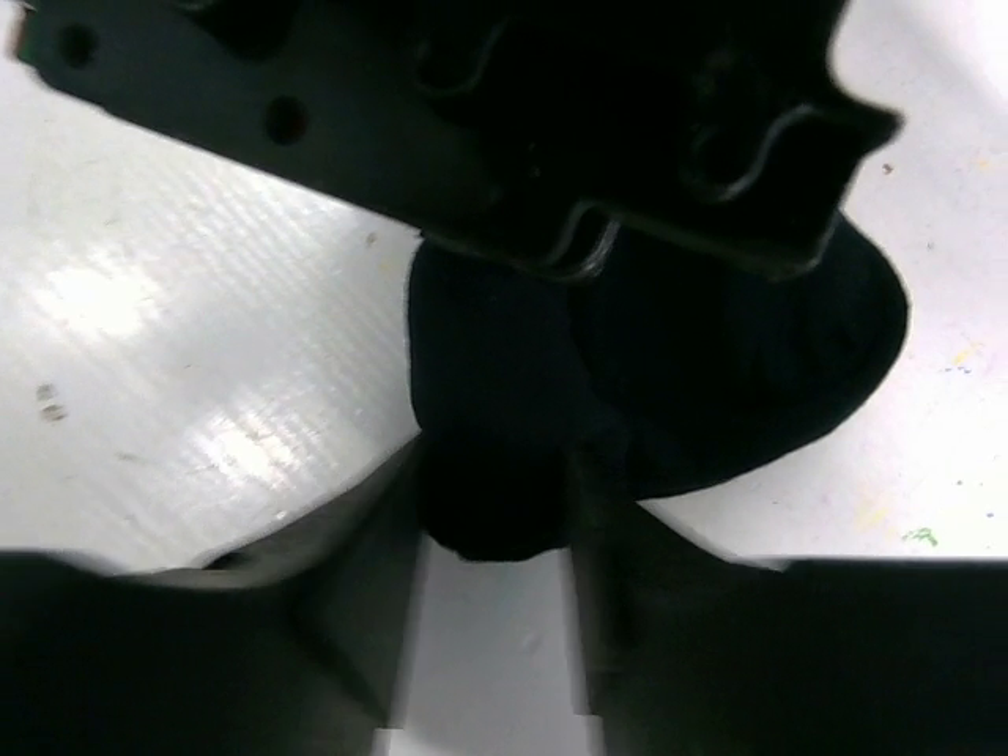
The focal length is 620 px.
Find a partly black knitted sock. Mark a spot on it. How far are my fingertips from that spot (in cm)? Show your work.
Where the fingertips would meet: pixel (494, 451), depth ≈ 14.9 cm
Partly black knitted sock: pixel (695, 369), depth ≈ 15.0 cm
Forward = object depth - fingertip depth = 15.0 - 14.9 = 0.1 cm
Right of the fingertips ≈ 4.8 cm
Down from the fingertips ≈ -2.0 cm
Distance = √(forward² + right² + down²) = √(0.1² + 4.8² + (-2.0)²) = 5.2 cm
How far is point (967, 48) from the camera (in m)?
0.174
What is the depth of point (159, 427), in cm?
14.6
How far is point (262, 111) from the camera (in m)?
0.053
